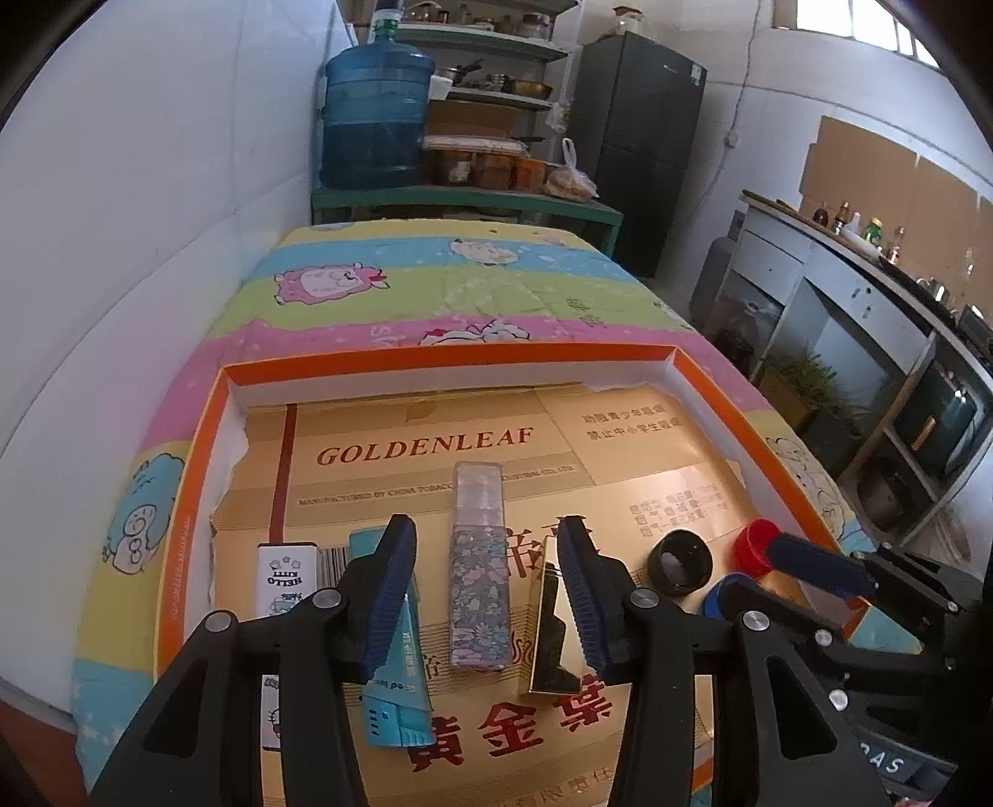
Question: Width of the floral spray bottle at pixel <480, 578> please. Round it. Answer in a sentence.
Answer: It measures about 0.02 metres.

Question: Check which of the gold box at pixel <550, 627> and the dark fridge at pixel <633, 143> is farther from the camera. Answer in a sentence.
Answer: That would be the dark fridge.

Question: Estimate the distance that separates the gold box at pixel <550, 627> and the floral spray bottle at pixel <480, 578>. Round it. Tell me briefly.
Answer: Roughly 0.03 metres in a straight line.

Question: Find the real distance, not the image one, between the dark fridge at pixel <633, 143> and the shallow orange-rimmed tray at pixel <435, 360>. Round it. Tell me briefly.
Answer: About 2.06 metres apart.

